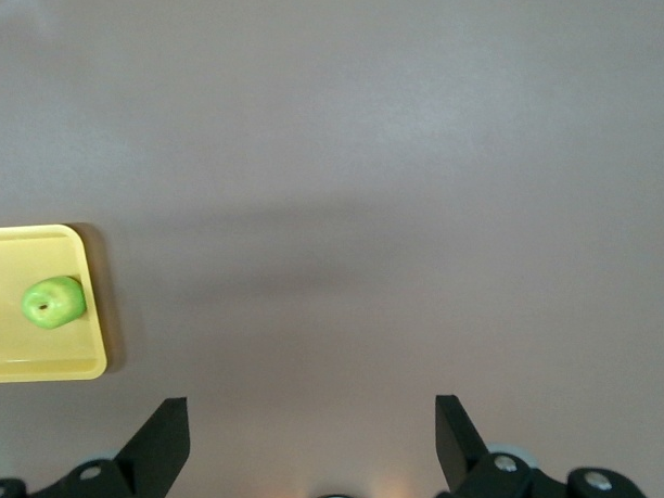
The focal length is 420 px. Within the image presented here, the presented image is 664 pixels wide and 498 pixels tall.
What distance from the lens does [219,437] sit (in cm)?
74.4

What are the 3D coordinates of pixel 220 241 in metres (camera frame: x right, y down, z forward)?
(-0.175, -0.012, 0.667)

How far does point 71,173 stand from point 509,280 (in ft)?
2.314

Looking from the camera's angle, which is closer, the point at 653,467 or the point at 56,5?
the point at 56,5

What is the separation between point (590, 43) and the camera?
22.15 inches

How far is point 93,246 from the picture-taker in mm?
686

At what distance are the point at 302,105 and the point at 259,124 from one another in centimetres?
6.8

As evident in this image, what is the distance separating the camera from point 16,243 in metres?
0.686

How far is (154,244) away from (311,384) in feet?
1.133

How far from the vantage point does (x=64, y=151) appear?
0.656 m

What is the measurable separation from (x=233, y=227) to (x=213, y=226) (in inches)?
1.31

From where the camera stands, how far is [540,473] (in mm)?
106

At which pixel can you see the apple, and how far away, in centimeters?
(53,303), 62.7 centimeters

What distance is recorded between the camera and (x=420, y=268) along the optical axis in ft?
2.132

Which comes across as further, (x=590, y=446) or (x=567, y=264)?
(x=590, y=446)

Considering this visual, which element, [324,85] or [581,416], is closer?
[324,85]

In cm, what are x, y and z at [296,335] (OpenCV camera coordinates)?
(-5.8, 14.3, 69.1)

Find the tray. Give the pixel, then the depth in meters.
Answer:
[92, 314], 0.671 meters

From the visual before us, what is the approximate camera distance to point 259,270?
0.672m
